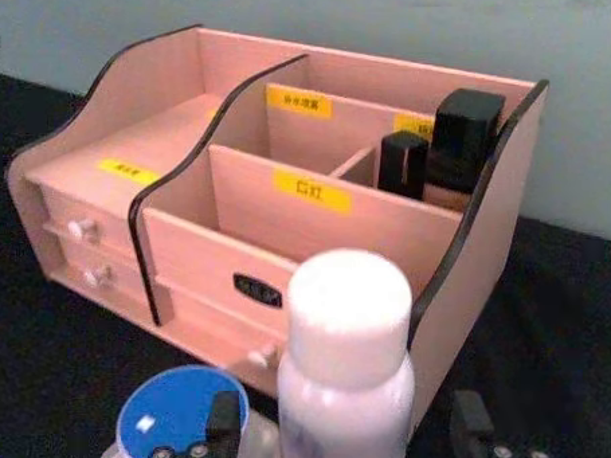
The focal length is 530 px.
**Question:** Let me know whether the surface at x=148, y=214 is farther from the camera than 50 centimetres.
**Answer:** No.

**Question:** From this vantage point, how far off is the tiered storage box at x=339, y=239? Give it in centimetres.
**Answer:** Roughly 29.4 centimetres.

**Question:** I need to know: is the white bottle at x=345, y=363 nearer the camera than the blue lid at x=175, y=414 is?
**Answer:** Yes.

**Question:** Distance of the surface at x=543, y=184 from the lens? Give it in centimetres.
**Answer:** Approximately 42.9 centimetres.

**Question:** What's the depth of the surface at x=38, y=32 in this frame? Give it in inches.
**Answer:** Depth: 27.4 inches.

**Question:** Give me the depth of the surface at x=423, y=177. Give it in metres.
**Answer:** Roughly 0.283 metres from the viewpoint.

